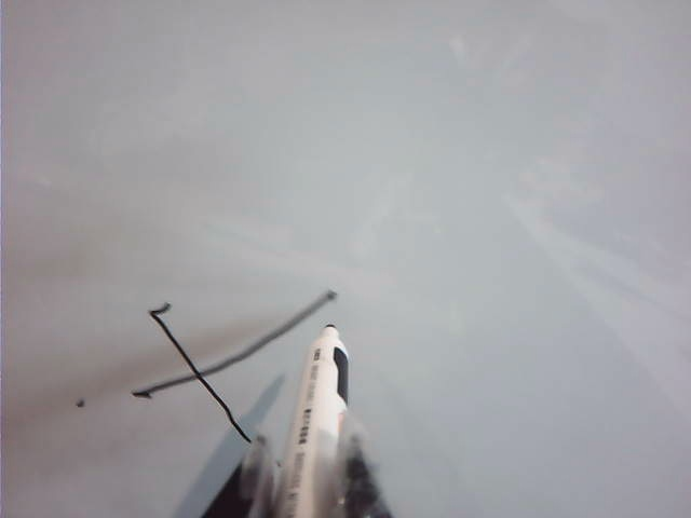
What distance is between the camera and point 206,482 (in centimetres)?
26.6

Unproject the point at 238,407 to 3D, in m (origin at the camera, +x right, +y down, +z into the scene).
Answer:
(-0.057, 0.076, 0.249)

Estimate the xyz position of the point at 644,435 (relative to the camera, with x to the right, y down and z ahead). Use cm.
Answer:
(13.3, 8.1, 22.5)

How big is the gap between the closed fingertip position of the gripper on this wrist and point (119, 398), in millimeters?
196

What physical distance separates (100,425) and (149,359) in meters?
0.052

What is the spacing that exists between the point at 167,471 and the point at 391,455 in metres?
0.123

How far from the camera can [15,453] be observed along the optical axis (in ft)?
0.871

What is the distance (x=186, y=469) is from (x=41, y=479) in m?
0.080

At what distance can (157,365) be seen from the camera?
245mm

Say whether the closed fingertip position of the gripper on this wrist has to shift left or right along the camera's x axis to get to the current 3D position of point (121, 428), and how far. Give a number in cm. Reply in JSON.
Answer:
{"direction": "left", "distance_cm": 11.2}

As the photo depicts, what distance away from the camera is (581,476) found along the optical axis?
234 millimetres

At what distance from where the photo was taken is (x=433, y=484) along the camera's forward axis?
0.243 metres

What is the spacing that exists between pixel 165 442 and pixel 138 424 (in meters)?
0.017

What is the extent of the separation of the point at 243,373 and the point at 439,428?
9.9cm

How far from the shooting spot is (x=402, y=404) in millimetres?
232

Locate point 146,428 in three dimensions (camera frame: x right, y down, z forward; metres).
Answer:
(-0.107, 0.090, 0.258)

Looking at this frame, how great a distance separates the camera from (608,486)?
23.4cm

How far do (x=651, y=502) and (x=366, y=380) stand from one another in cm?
14.9

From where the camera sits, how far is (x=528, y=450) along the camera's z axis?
0.232 metres

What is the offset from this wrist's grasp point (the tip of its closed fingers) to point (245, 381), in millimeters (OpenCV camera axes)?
(-44, 25, 150)

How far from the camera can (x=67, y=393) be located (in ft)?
0.840
